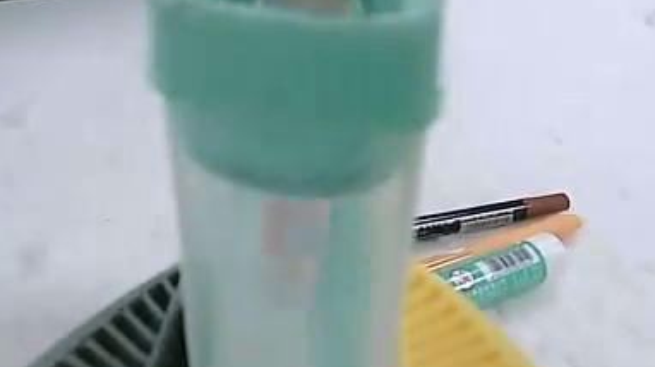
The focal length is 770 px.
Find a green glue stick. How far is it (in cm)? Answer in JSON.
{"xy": [498, 276], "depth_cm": 30.6}
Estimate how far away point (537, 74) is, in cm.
43.0
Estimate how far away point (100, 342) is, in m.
0.109
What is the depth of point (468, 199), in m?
0.353
